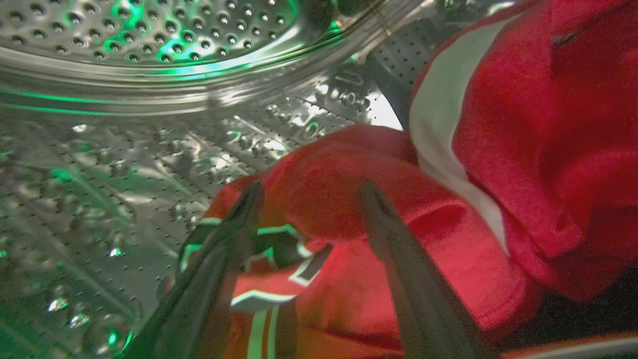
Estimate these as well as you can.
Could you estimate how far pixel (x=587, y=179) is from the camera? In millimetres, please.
99
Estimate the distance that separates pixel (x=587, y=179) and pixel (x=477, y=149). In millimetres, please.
45
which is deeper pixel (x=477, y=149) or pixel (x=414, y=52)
pixel (x=414, y=52)
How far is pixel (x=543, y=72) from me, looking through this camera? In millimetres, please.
113
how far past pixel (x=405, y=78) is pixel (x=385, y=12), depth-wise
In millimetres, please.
36
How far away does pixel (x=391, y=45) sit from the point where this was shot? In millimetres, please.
232
